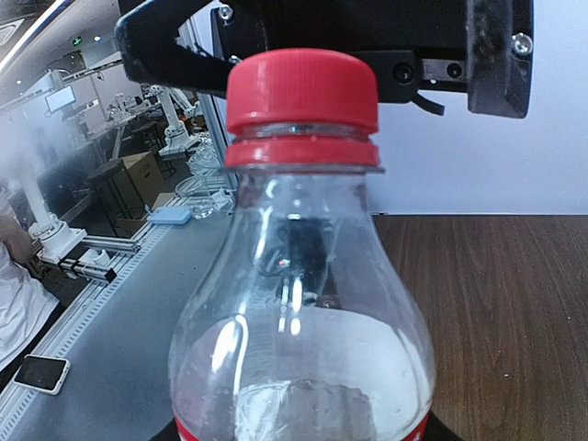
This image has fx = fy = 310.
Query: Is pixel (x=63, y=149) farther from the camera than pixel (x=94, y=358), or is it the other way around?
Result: Pixel (x=63, y=149)
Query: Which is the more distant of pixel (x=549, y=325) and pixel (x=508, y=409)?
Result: Pixel (x=549, y=325)
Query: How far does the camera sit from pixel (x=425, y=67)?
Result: 10.0 centimeters
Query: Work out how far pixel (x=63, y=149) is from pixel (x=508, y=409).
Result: 366.5 centimeters
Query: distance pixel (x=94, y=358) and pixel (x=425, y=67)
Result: 64.0 centimeters
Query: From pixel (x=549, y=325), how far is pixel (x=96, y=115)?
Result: 380.5 centimeters
